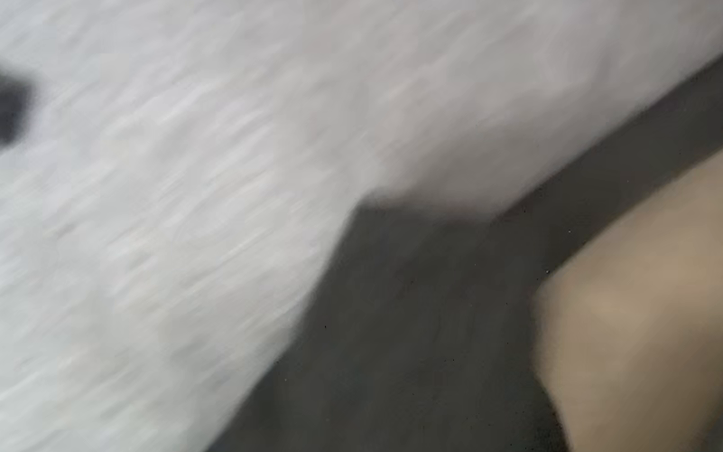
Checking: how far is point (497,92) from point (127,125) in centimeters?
5.9 centimeters.
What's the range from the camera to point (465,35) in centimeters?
9.7 centimeters.
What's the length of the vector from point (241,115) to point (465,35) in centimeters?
3.8 centimeters.
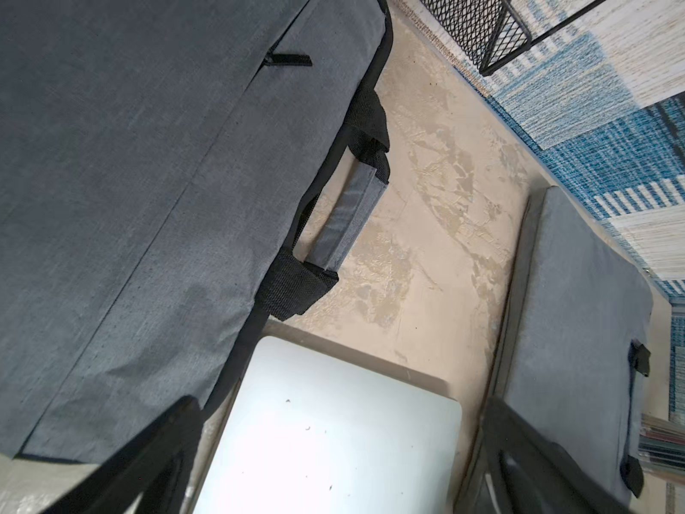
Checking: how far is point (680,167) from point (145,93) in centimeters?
61.5 centimeters.
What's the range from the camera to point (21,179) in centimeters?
13.9 centimeters.
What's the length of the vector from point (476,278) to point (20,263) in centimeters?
35.8 centimeters.
